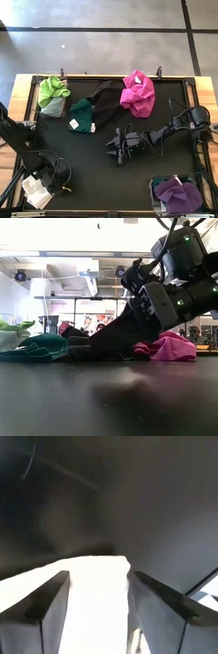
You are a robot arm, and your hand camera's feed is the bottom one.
Question: Alignment to the cream-white towel at (95, 600), two components please: lateral and vertical. (Unit: millimetres) No need to be exact.
Answer: Left 4 millimetres, down 10 millimetres.

